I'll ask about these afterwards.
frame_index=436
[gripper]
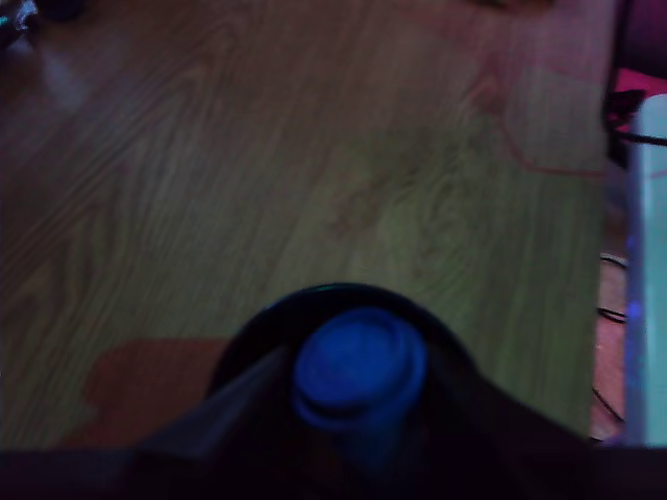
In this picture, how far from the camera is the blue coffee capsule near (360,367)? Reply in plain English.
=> 105 millimeters or so.
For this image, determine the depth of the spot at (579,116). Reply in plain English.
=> The depth is 331 millimeters.
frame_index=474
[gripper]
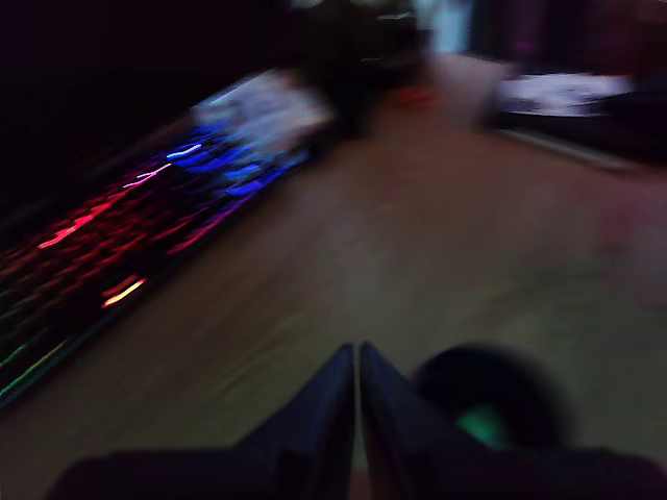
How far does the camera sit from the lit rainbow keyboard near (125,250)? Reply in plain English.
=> Approximately 425 millimeters.
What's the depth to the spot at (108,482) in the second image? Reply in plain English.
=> Somewhere near 56 millimeters.
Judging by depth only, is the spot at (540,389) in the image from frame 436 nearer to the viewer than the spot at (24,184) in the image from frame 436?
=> yep
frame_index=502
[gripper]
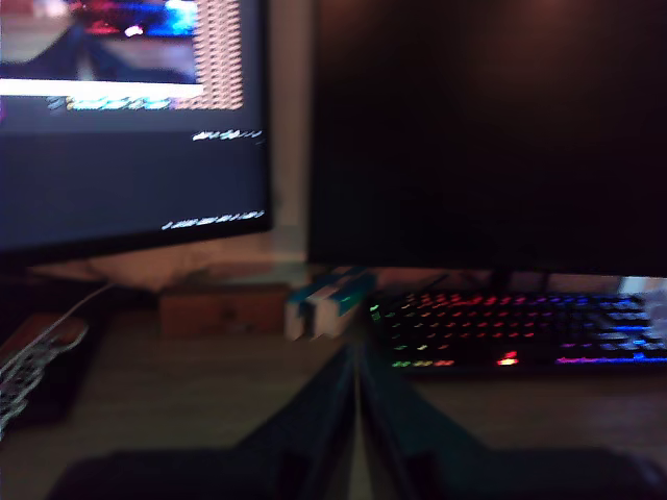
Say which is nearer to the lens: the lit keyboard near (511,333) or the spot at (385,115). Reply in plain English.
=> It looks like the spot at (385,115) is nearer.
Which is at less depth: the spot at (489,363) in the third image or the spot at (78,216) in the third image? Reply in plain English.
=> Going with the spot at (78,216) in the third image.
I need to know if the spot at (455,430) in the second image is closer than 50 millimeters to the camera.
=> nope
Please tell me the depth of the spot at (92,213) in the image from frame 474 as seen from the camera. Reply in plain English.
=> Roughly 447 millimeters.
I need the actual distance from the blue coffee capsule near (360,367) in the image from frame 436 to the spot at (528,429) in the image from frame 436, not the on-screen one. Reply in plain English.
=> That's roughly 37 millimeters.
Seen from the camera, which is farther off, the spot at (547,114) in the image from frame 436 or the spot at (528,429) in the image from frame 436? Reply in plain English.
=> The spot at (547,114) in the image from frame 436, by depth.
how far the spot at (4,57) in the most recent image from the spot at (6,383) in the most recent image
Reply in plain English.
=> Best guess: 283 millimeters.
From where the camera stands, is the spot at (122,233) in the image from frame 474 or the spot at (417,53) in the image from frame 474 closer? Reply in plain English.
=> It looks like the spot at (122,233) in the image from frame 474 is nearer.
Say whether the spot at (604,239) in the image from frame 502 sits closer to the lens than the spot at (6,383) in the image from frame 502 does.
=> nope
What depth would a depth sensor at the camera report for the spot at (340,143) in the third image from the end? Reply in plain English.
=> Looks like 306 millimeters.
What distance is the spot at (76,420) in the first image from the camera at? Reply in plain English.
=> 213 millimeters or so.
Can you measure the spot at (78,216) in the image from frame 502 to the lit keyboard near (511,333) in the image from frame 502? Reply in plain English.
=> About 460 millimeters, straight-line.
